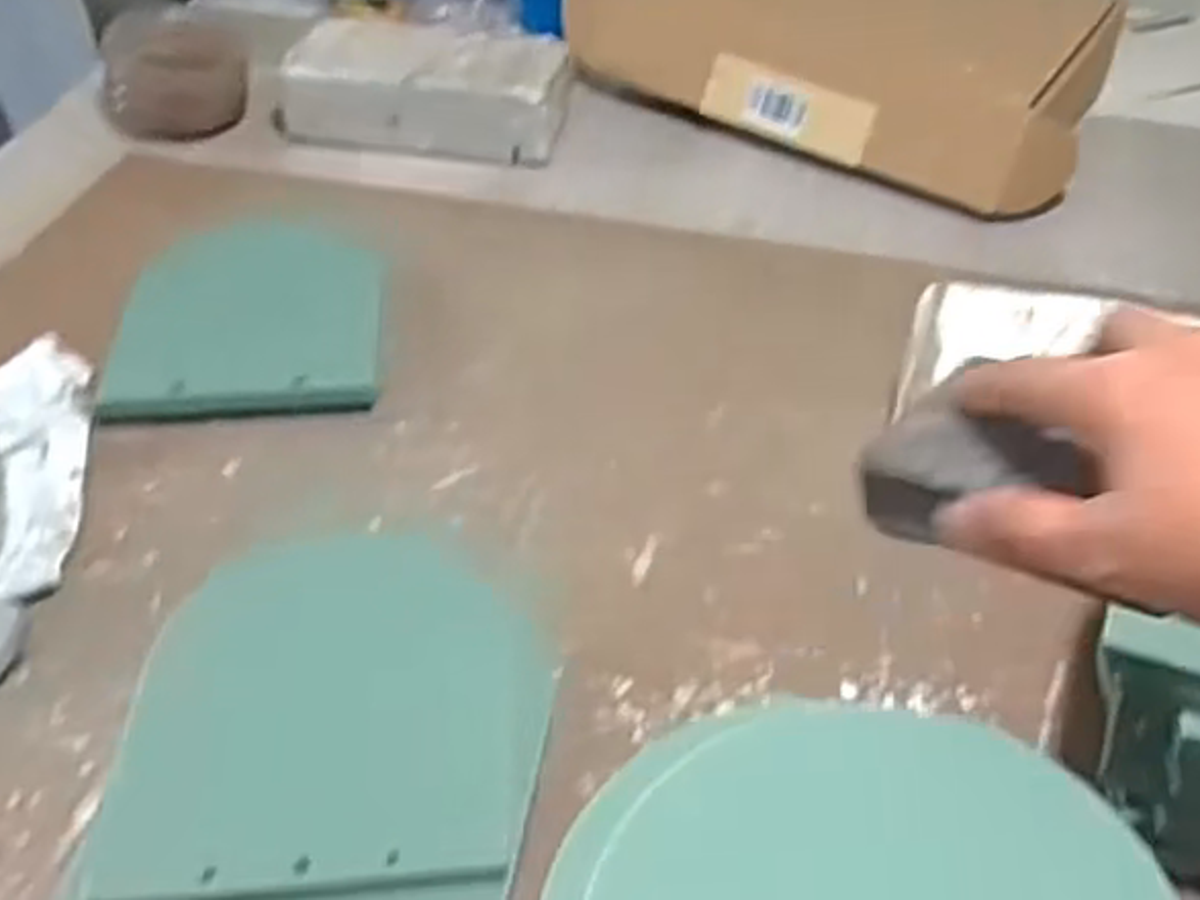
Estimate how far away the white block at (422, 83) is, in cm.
104.0
